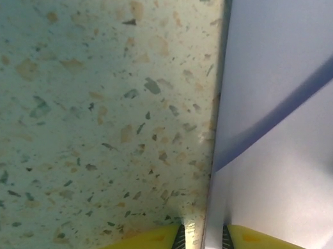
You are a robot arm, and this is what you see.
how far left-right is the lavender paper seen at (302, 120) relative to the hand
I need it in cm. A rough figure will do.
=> right by 4
